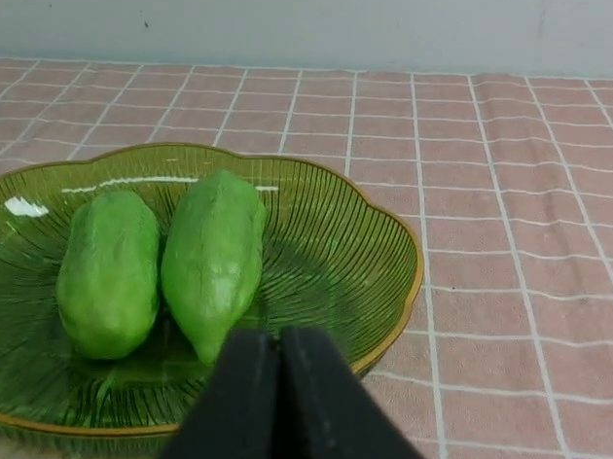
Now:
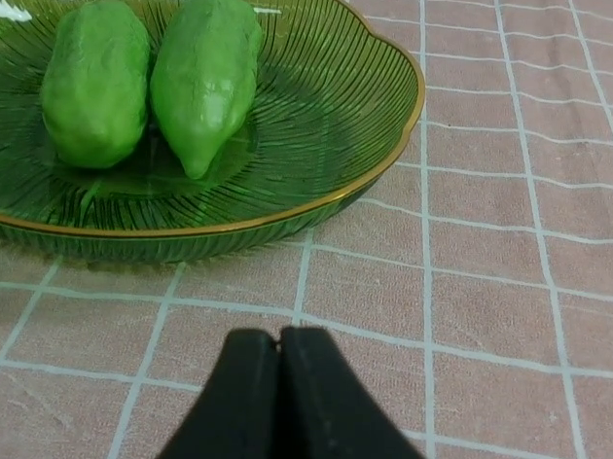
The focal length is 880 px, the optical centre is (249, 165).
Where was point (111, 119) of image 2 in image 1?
[124, 310]
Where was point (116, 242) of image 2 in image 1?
[131, 438]
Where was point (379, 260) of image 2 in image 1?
hidden
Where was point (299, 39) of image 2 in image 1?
[302, 212]
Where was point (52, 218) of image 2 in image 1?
[69, 413]
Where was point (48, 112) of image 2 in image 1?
[63, 308]
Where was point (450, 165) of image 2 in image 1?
[457, 330]
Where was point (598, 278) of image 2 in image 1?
[612, 441]
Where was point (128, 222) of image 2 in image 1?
[144, 411]
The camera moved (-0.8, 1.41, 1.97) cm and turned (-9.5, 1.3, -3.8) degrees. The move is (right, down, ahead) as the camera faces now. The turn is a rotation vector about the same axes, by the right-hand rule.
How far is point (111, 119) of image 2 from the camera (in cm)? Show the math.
Same point in image 1: (124, 310)
Lens distortion: small
Corrected for the turn = (124, 310) rotated by (9.5, -1.3, 3.8) degrees = (101, 154)
Shift in y = 154 - 119 = 35 px
Pixels from centre = 154 - 165 = -11 px
Depth = (focal length * move down - pixels from centre * move ahead) / shift = (880 * 1.41 - (-11) * 1.97) / 35 = (1240.8 - (-21.67)) / 35 = 1262.47 / 35 = 36.1 cm
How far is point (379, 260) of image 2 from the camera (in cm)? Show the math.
Same point in image 1: hidden, so can't triangulate
Depth ~ 35.8 cm
